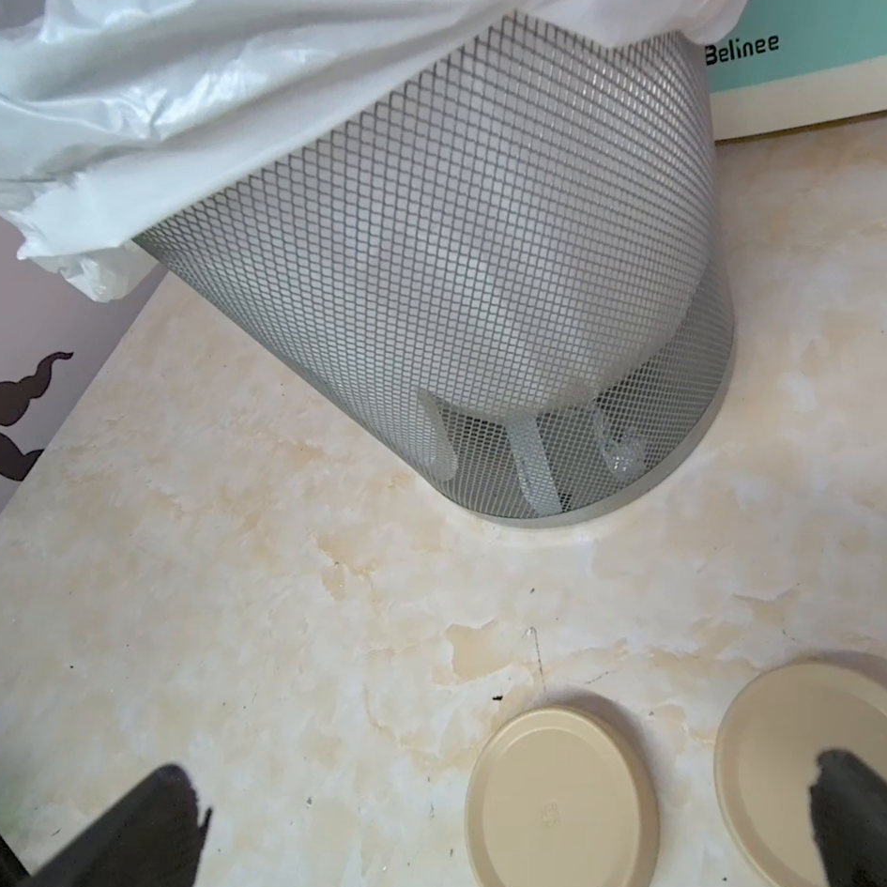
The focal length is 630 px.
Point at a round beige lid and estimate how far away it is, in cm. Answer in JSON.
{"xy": [561, 816], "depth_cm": 27.7}
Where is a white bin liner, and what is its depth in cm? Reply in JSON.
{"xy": [143, 41], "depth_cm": 12.5}
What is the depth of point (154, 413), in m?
0.59
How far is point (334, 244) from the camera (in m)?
0.19
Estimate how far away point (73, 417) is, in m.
0.65
